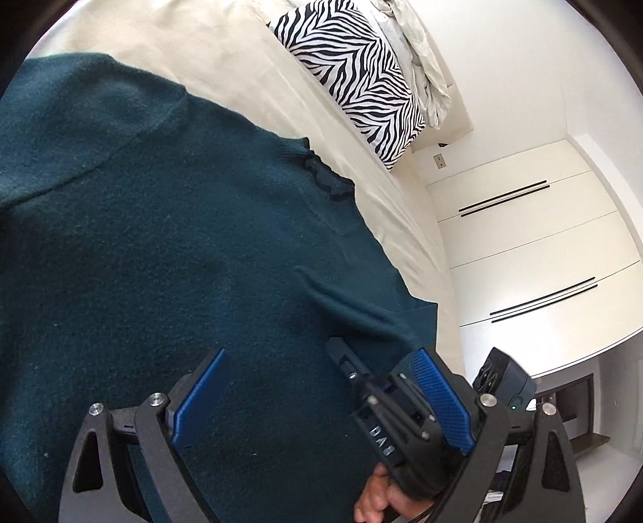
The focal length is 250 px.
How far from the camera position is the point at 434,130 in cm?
156.0

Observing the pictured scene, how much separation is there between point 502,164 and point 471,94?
82.6 centimetres

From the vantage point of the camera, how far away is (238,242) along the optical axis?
0.147 meters

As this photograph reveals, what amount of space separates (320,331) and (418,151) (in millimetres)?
2272

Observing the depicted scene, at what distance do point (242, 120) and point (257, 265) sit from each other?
12.6 cm

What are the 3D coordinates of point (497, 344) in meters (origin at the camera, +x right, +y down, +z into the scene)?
(1.256, 0.472, 1.374)

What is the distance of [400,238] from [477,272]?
1.650m

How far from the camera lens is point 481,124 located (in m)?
1.486

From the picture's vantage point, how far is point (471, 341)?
59.92 inches

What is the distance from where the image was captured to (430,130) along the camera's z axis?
1.565 meters

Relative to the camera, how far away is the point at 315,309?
0.178 metres

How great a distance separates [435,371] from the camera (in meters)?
0.089

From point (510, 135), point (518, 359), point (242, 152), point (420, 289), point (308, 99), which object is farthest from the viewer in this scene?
point (510, 135)

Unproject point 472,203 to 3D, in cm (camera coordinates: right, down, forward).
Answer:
(138.8, -68.3, 186.8)

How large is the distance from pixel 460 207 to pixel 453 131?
715 mm

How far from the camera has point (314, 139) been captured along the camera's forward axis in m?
0.260

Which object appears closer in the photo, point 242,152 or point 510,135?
point 242,152

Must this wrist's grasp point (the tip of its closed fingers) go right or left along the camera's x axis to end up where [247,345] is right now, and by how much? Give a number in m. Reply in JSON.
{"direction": "left", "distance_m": 0.042}

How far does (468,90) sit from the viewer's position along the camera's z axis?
1.225m

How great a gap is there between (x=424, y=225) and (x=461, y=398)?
0.680 meters

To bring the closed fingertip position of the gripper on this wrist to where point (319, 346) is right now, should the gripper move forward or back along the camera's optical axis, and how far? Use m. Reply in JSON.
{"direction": "forward", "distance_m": 0.044}

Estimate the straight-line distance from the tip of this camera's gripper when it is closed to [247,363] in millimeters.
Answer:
44

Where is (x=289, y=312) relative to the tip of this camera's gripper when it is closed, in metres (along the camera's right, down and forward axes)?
(-0.020, -0.012, 0.031)

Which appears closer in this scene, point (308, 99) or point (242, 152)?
point (242, 152)

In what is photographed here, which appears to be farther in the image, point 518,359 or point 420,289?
point 518,359

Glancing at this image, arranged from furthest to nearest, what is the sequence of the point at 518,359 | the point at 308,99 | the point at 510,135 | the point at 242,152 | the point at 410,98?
the point at 510,135 > the point at 518,359 > the point at 410,98 > the point at 308,99 > the point at 242,152

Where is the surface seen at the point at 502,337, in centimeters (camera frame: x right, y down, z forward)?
(129.3, 42.1, 136.3)
